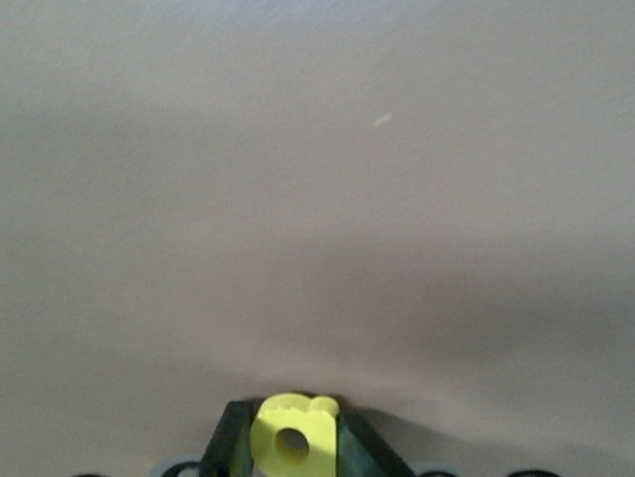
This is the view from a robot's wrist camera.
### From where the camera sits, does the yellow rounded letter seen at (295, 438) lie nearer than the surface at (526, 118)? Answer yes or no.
no

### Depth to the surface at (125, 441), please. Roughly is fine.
17 centimetres

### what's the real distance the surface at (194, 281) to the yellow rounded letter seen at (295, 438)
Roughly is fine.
5 centimetres

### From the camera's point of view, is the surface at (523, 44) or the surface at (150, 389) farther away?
the surface at (150, 389)

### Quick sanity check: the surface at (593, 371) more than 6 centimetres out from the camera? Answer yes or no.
yes

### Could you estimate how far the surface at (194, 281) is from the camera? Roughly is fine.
16 centimetres

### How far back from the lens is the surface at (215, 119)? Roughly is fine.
15 centimetres

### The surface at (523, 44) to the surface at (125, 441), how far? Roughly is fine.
16 centimetres

